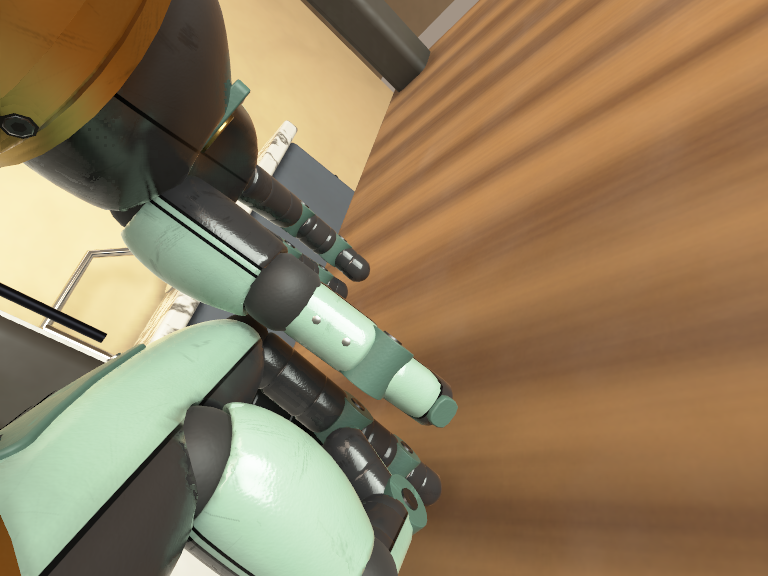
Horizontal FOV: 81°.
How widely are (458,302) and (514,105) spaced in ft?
0.514

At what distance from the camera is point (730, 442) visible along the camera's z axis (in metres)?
0.110

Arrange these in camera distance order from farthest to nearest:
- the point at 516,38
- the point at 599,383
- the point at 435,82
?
the point at 435,82 > the point at 516,38 > the point at 599,383

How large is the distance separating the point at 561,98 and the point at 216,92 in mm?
229

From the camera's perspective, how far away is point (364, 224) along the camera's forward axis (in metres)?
0.395

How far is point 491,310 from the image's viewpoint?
0.670 feet

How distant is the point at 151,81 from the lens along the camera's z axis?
0.073m

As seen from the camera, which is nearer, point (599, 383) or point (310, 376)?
point (310, 376)

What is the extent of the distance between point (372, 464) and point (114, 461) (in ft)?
0.223

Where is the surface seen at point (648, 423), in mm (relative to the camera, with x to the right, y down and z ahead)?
(75, 38, 127)

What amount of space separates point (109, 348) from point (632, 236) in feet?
4.145

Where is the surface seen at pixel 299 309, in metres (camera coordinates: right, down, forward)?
(-0.019, 0.005, 0.103)

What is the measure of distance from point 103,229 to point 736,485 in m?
1.415

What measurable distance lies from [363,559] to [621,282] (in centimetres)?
13.0

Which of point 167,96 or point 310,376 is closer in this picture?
point 167,96

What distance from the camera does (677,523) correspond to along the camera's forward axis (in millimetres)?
109

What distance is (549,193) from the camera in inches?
8.61

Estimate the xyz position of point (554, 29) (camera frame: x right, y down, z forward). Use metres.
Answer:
(0.121, -0.183, 0.317)

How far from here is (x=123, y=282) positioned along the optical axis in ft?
3.964

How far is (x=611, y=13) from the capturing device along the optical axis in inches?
10.56

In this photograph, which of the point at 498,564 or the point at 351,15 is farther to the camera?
the point at 351,15

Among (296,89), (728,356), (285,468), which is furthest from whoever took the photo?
(296,89)

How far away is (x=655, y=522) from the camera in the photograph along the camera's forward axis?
0.113 m
